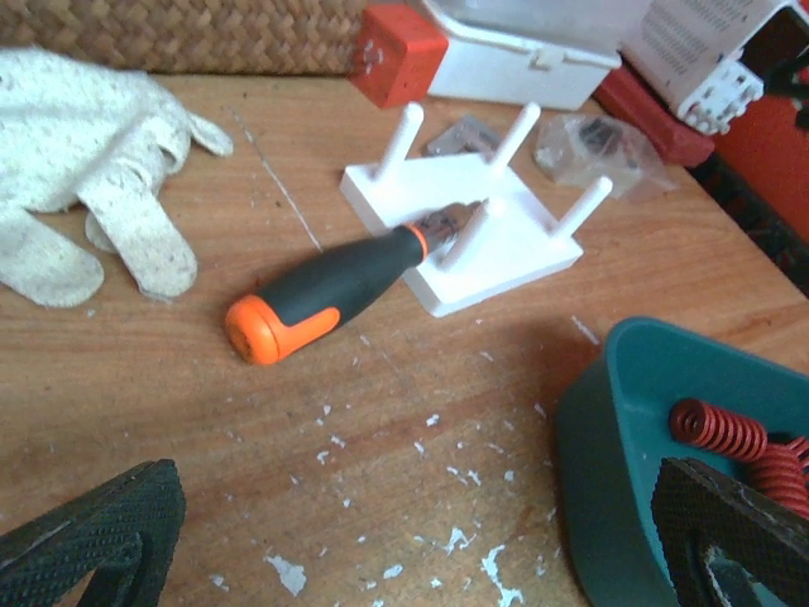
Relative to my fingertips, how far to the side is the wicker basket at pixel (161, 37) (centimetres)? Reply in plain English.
The sideways correction needed to align the end effector with the wicker basket at pixel (161, 37) is 16.1 cm to the left.

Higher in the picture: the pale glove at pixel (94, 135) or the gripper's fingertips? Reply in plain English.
The pale glove at pixel (94, 135) is higher in the picture.

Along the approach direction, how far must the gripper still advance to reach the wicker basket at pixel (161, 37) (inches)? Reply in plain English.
The approach depth from the fingertips to the wicker basket at pixel (161, 37) is about 10.8 in.

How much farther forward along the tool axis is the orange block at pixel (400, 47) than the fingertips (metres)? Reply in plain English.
The gripper's remaining advance to be level with the orange block at pixel (400, 47) is 0.361 m.

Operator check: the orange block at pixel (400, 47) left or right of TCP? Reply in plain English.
The orange block at pixel (400, 47) lies to the gripper's left.

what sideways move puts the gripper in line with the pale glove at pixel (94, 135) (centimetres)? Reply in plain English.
To line the gripper up with the pale glove at pixel (94, 135), it needs to move 16.4 cm to the left.

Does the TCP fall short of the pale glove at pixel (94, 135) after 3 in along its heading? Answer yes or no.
Yes

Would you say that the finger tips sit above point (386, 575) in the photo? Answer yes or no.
Yes.

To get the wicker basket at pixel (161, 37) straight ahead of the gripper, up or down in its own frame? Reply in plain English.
For pointing at the wicker basket at pixel (161, 37), the required vertical shift in the gripper frame is up.

